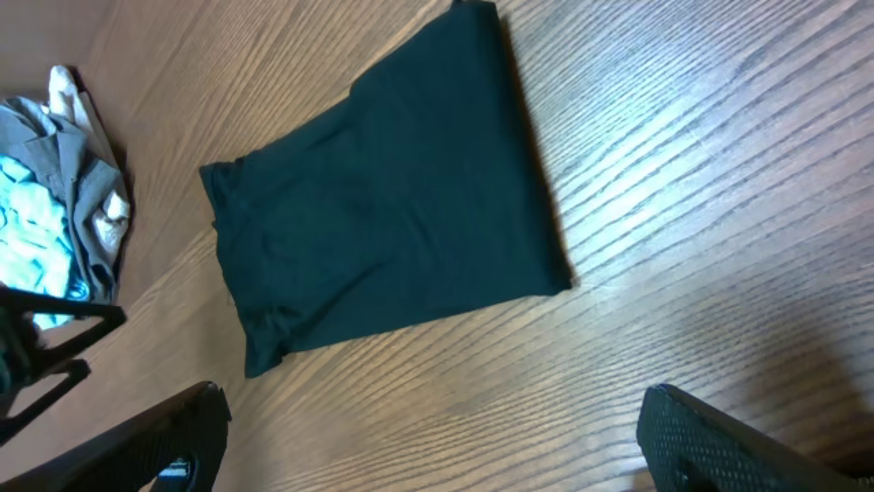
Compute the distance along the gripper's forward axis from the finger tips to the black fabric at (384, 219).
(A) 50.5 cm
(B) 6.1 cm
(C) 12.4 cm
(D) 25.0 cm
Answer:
(D) 25.0 cm
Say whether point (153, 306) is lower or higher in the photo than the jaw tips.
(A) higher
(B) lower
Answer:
(A) higher
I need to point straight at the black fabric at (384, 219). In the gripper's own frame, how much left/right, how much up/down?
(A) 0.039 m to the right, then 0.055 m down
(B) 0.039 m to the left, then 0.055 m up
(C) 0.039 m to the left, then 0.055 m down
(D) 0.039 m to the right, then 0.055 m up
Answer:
(C) 0.039 m to the left, then 0.055 m down
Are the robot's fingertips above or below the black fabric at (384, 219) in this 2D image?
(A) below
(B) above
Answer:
(A) below
